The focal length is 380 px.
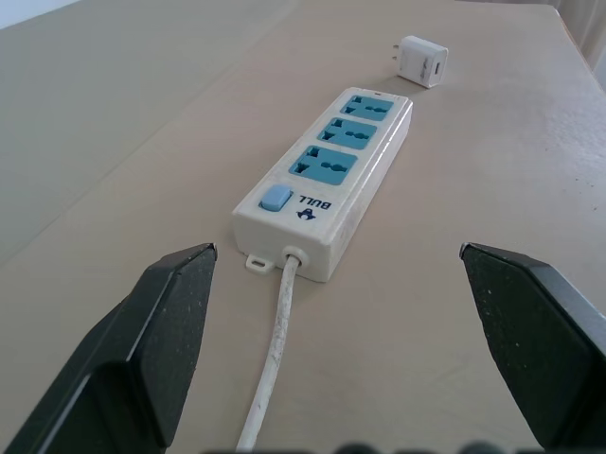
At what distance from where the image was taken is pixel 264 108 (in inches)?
13.92

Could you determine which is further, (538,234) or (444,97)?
(444,97)

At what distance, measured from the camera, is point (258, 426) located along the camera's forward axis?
15.1 cm

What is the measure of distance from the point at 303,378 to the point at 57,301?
143mm

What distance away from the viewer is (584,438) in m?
0.062

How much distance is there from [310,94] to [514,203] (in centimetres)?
21.8

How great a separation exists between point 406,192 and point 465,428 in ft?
0.511

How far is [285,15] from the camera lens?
57.3 centimetres

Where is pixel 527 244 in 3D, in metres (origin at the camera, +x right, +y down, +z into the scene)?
(0.137, 0.009, 0.226)

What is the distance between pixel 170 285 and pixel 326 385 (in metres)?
0.115

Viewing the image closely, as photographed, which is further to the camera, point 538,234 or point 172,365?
point 538,234

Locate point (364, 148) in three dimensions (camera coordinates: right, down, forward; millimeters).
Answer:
(39, -52, 239)

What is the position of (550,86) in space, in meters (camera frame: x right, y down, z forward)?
(0.257, -0.149, 0.383)

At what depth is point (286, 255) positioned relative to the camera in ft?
0.667

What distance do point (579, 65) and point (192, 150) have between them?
44.0cm

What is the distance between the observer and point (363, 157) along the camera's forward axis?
0.762ft

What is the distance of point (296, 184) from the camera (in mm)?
214

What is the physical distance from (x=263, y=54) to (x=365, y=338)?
0.390m

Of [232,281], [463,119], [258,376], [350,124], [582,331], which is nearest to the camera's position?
[582,331]

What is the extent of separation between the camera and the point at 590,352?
0.060 metres

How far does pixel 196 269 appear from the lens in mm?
88

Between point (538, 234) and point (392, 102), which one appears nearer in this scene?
point (538, 234)

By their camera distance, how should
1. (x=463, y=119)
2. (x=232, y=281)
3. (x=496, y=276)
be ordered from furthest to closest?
(x=463, y=119) → (x=232, y=281) → (x=496, y=276)
